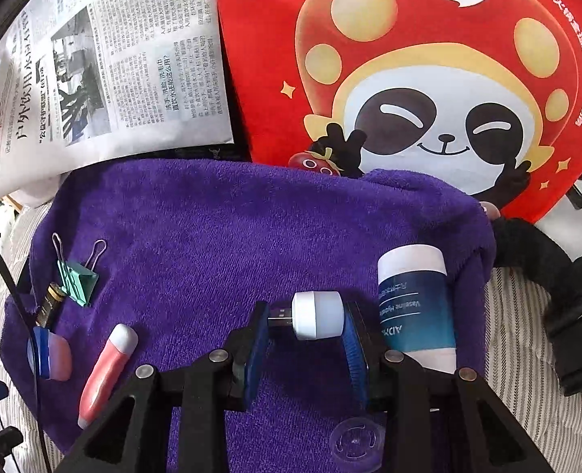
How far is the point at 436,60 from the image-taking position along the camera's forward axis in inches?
2.82

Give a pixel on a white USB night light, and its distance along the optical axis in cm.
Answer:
(316, 315), 10.5 cm

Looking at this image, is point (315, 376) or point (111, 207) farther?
point (111, 207)

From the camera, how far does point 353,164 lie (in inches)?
5.16

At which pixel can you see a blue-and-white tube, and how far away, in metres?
[417, 308], 0.090 metres

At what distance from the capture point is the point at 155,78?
0.11 m

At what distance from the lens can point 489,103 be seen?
75 mm

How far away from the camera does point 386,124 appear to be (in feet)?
0.35

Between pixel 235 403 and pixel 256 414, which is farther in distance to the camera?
pixel 256 414

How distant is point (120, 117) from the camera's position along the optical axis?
12.6 cm

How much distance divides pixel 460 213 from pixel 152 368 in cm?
15.1

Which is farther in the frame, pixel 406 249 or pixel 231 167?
pixel 231 167

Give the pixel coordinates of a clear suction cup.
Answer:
[356, 442]

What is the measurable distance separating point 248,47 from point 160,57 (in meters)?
0.05

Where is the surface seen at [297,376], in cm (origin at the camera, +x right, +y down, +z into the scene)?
(0.2, 6.8, 10.9)

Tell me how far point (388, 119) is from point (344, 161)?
36 millimetres

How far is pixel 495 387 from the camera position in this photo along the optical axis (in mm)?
92

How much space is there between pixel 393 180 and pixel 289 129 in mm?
62

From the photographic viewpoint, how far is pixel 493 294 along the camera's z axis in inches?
4.83

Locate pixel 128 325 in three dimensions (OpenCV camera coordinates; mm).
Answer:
(-103, 55, 126)
